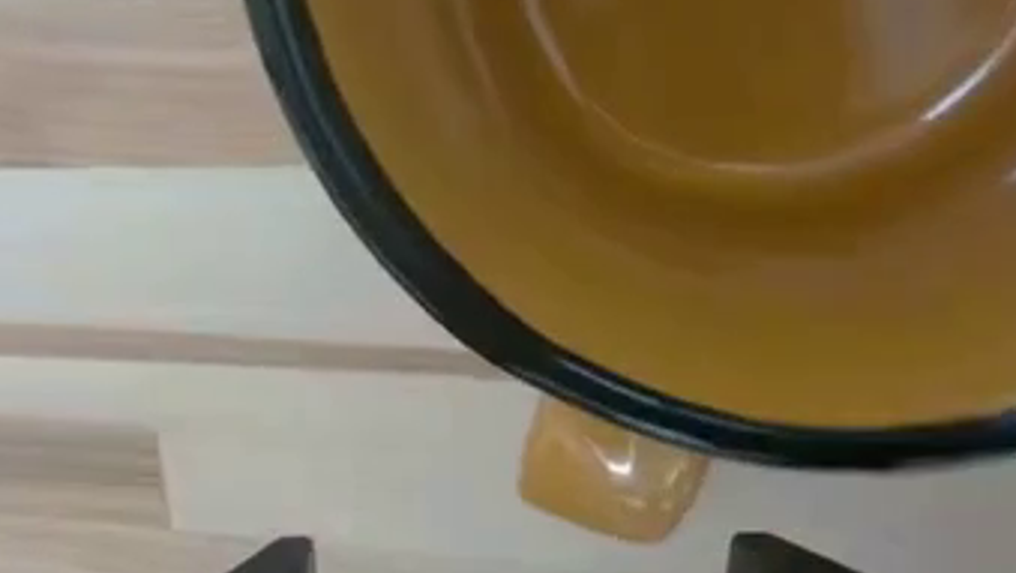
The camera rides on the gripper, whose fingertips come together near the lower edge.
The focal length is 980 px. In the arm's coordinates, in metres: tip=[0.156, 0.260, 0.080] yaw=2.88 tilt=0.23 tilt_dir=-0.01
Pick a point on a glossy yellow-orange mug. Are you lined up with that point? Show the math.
Glossy yellow-orange mug: pixel (855, 151)
Spot straight below the gripper: (546, 454)
Error right in the picture ≈ 0.046 m
Error up in the picture ≈ 0.033 m
Picture right, in the arm's axes = (cos(yaw), sin(yaw)) = (cos(2.88), sin(2.88)) = (-0.966, 0.259)
Picture up, in the arm's axes = (-sin(yaw), cos(yaw)) = (-0.259, -0.966)
Move = error right · picture right + error up · picture up = 0.046 · (-0.966, 0.259) + 0.033 · (-0.259, -0.966) = (-0.053, -0.020) m
New position = tip + move = (0.156, 0.260) + (-0.053, -0.020) = (0.103, 0.240) m
Length of the move = √((-0.053)² + (-0.020)²) = 0.057 m
Lined up (within 0.02 m)? 0.057 ≥ 0.02, so no
